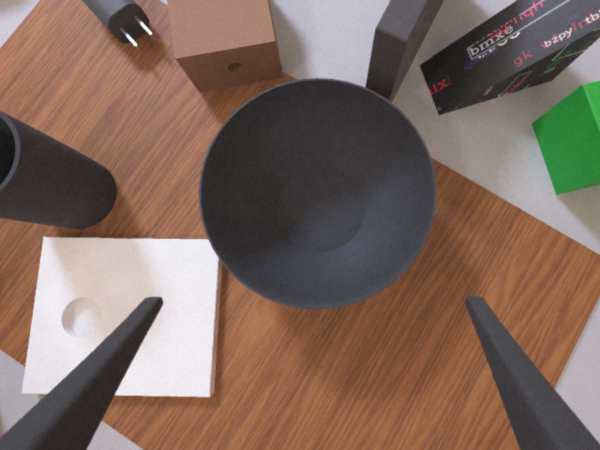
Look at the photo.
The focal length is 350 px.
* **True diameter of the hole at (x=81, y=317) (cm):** 2.5
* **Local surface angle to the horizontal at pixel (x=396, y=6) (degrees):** 1
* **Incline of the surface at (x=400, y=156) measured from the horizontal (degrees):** 65
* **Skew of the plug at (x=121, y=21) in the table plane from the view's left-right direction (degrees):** 48
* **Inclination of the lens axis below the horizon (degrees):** 80
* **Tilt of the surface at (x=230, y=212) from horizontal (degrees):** 61
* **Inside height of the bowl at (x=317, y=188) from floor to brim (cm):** 5.4
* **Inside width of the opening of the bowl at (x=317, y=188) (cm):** 12.1
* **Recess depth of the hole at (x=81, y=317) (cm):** 0.7
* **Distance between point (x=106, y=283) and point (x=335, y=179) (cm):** 16.1
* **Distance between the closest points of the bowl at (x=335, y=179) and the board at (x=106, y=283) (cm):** 2.2
